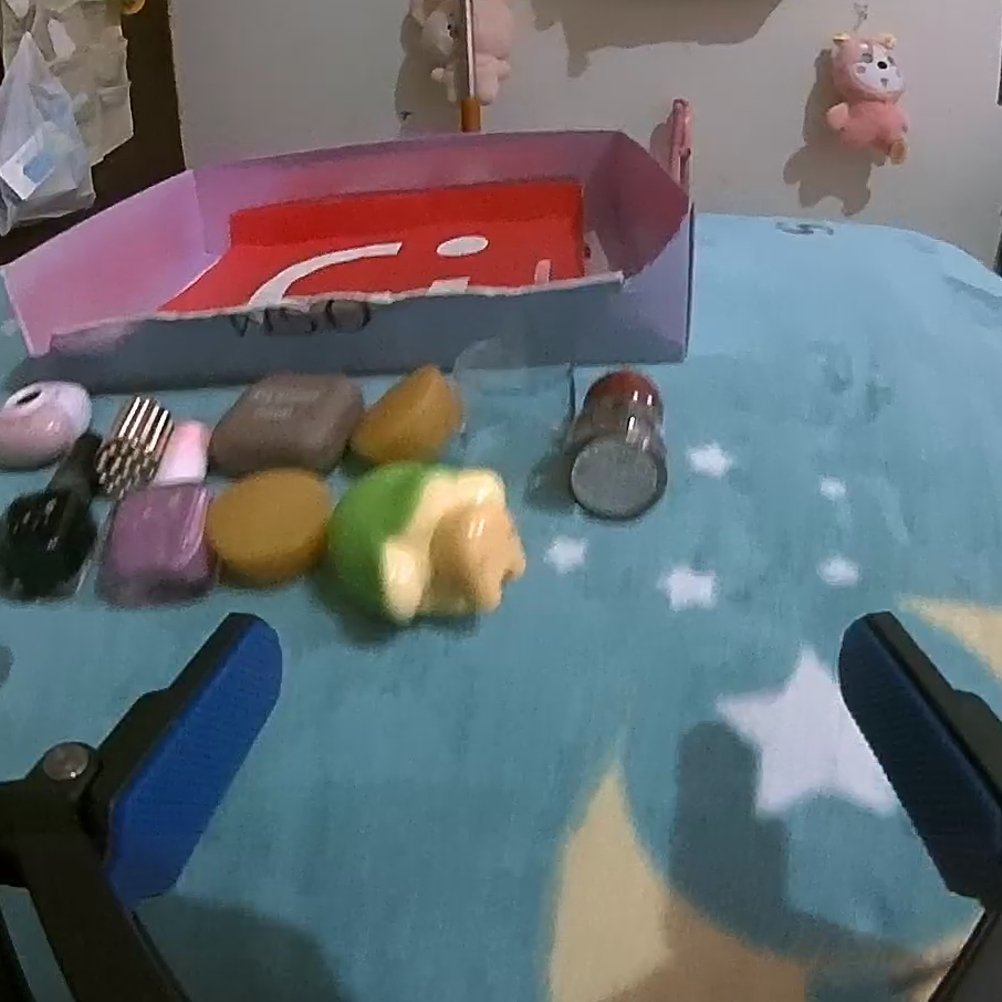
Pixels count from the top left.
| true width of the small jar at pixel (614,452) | 0.03 m. |
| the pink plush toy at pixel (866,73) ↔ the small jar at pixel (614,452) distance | 1.18 m. |
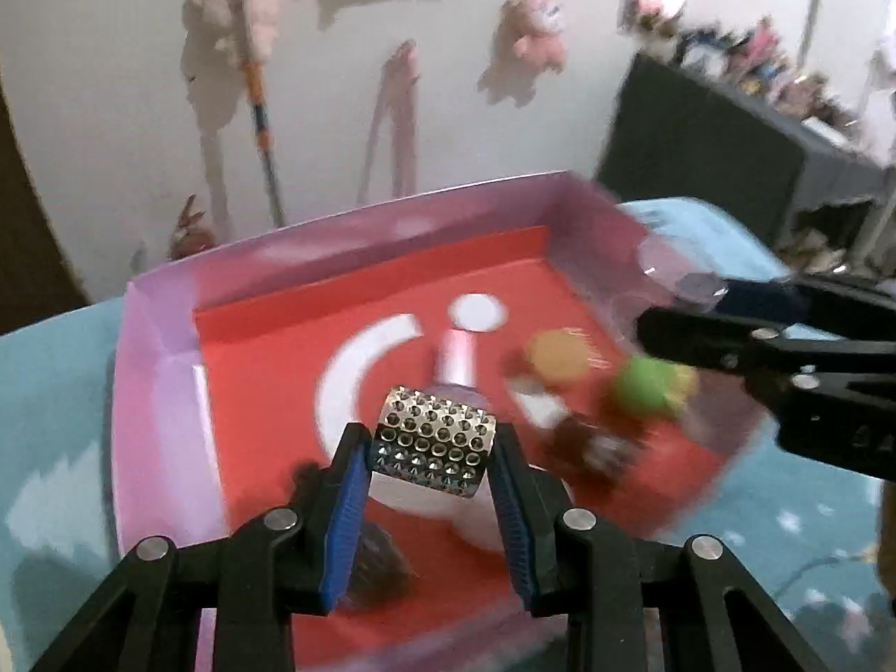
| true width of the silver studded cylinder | 0.03 m. |
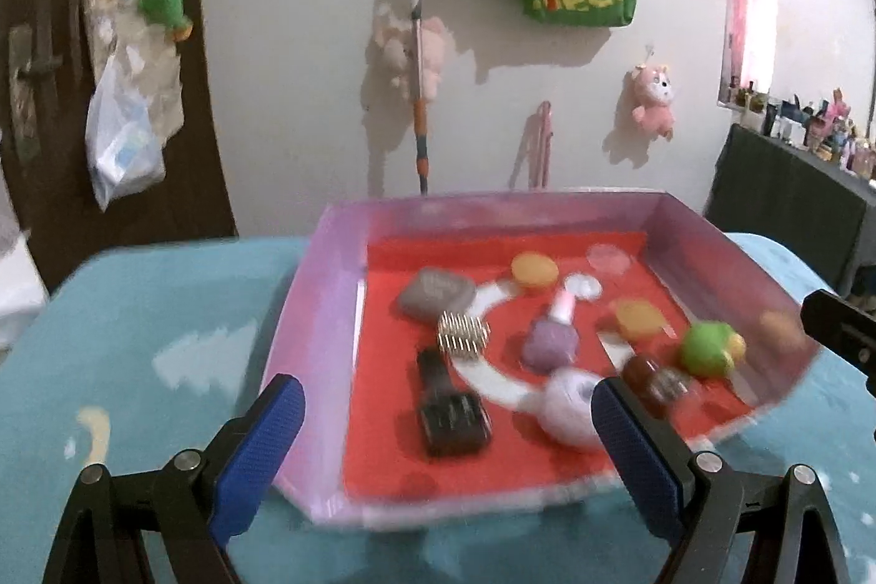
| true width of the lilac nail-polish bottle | 0.03 m. |
